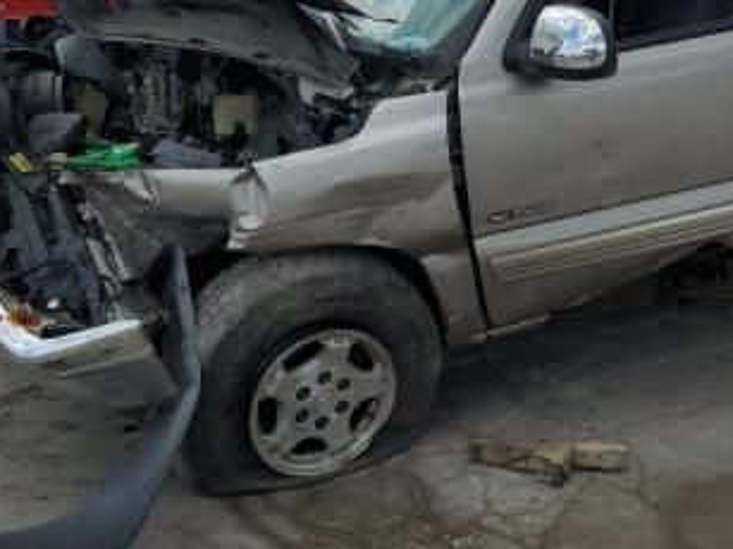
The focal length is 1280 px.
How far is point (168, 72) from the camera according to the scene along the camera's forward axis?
3.99m

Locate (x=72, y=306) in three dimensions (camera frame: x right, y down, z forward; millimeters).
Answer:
(-802, 84, 3643)

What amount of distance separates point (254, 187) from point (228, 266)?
34 centimetres

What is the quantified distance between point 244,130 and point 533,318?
1115mm

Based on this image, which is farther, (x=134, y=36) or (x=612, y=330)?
(x=612, y=330)

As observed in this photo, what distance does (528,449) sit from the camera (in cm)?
412

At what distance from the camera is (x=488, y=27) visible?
3.80 m

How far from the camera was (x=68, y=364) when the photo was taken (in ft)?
11.1

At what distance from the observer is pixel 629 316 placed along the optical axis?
17.8 ft

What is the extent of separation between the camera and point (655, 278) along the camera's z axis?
4621mm

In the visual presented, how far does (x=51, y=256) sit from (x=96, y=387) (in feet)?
1.60

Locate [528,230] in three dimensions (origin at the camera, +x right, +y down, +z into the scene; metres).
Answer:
(0.50, -0.14, 3.97)

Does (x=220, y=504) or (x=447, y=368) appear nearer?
(x=220, y=504)

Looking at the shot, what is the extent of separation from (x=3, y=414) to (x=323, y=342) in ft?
4.31

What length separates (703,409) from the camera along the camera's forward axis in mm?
4523

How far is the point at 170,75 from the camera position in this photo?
399 centimetres

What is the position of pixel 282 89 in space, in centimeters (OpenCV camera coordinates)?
(-25, -56, 389)

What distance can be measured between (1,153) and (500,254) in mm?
1533

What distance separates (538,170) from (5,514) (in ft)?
6.03

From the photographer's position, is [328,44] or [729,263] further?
[729,263]

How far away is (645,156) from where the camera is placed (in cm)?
404
